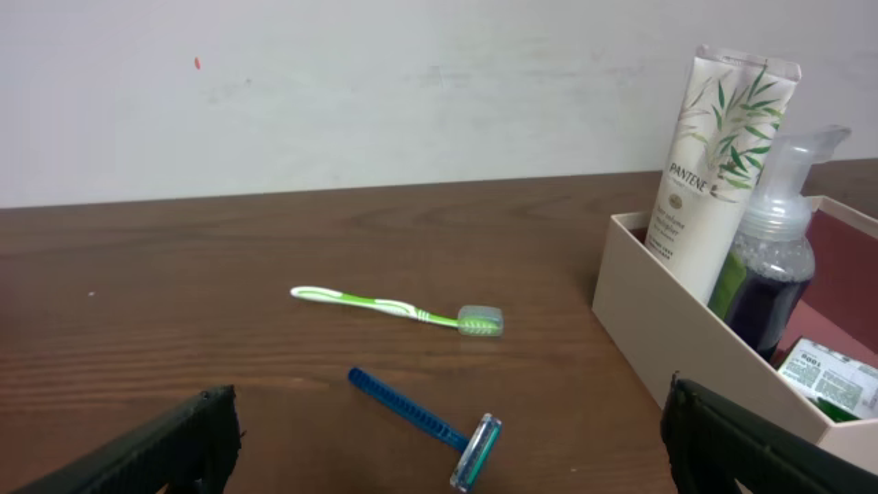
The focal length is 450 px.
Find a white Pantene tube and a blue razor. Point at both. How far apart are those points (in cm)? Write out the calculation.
White Pantene tube: pixel (742, 84), depth ≈ 23.5 cm
Blue razor: pixel (473, 446), depth ≈ 25.9 cm
Offset in the image plane ≈ 24.7 cm
Depth offset = 25.9 − 23.5 = 2.4 cm
Straight-line distance = √(offset in the image plane² + depth offset²) = √(24.7² + 2.4²) = 24.8 cm
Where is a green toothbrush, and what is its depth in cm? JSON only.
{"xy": [480, 320], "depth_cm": 35.6}
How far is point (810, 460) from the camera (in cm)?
6.1
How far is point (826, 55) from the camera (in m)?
0.598
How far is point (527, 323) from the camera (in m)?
0.371
